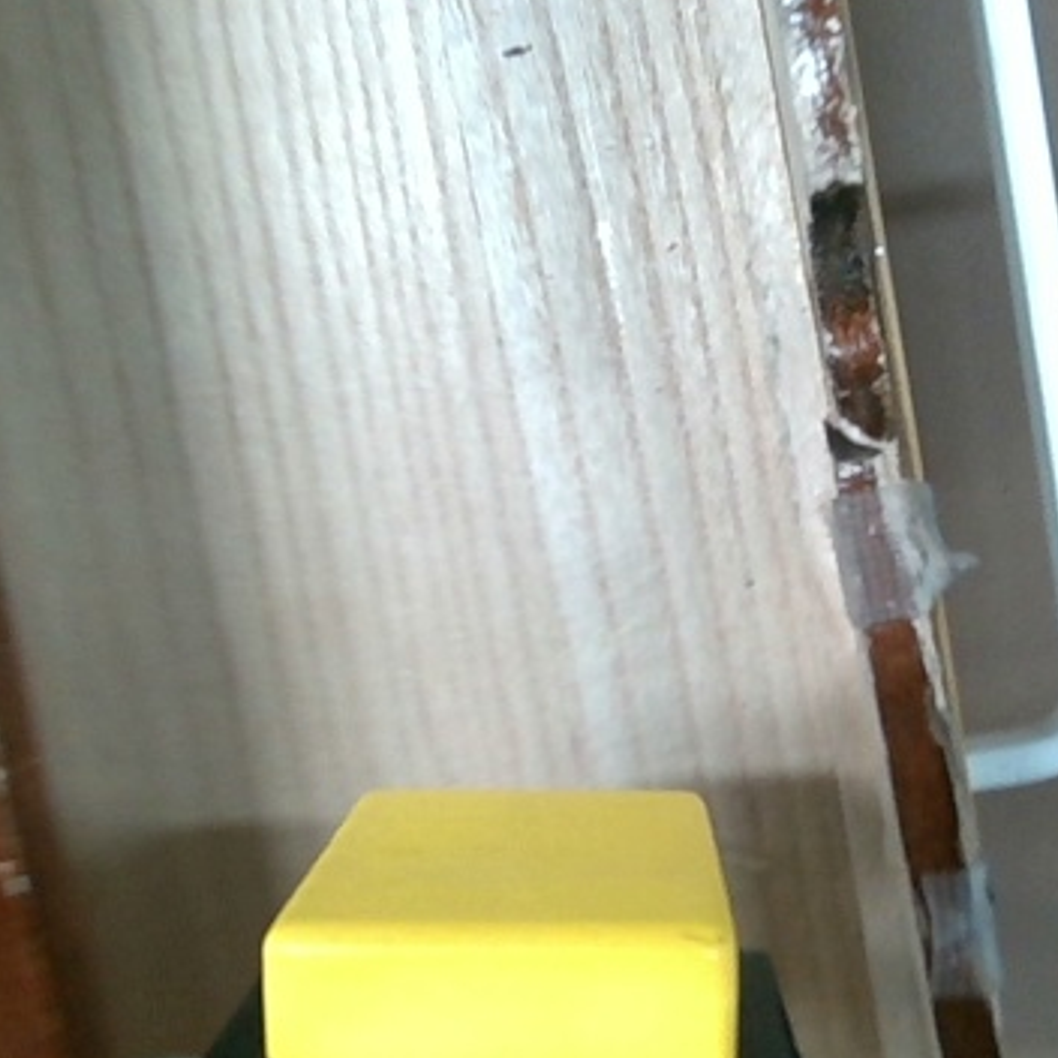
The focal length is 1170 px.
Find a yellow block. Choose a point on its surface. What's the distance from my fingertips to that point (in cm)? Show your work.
Where the fingertips would meet: pixel (529, 1014), depth ≈ 16.4 cm
Yellow block: pixel (500, 969), depth ≈ 12.2 cm
Ahead = object depth - fingertip depth = 12.2 - 16.4 = -4.2 cm
Right of the fingertips ≈ 0.0 cm
Down from the fingertips ≈ -2.0 cm
Distance = sqrt(ahead^2 + right^2 + down^2) = sqrt((-4.2)^2 + 0.0^2 + (-2.0)^2) = 4.7 cm
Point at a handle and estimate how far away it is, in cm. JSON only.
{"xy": [1002, 16], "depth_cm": 20.5}
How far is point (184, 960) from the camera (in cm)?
22.8
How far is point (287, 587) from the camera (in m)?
0.233
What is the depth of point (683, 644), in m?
0.219
